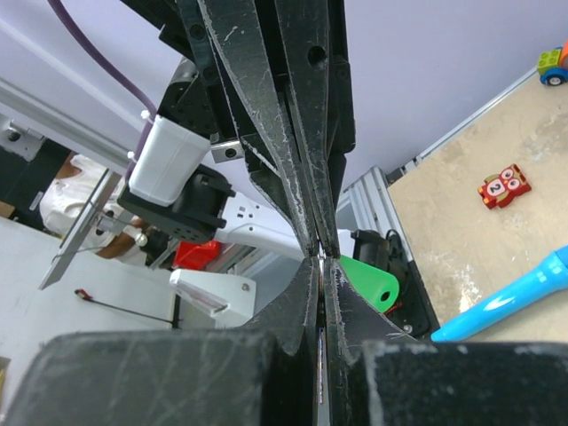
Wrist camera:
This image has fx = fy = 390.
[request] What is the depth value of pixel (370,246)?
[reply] around 56.6 cm
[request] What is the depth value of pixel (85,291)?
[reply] around 273.7 cm
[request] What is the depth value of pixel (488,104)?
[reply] around 71.8 cm
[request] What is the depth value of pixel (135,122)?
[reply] around 75.2 cm
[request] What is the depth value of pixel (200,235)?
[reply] around 51.2 cm
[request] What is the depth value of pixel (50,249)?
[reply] around 274.5 cm
